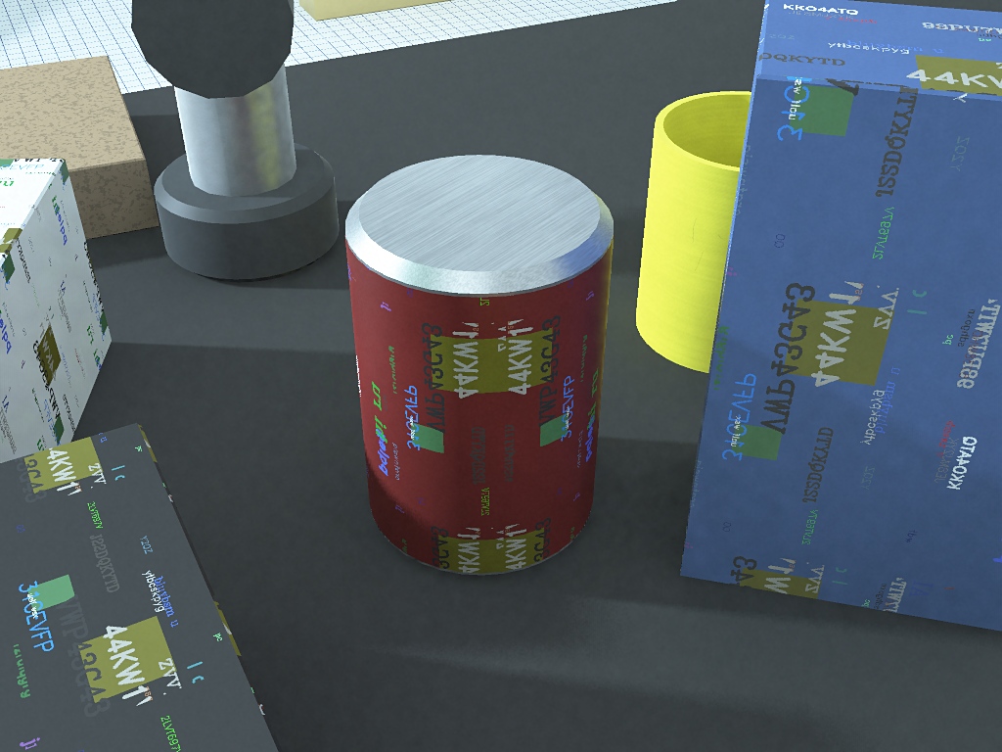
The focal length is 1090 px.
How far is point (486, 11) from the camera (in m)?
2.870
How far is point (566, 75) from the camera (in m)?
0.660
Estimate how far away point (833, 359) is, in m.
0.279
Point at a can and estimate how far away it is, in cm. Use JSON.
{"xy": [479, 356], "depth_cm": 28.3}
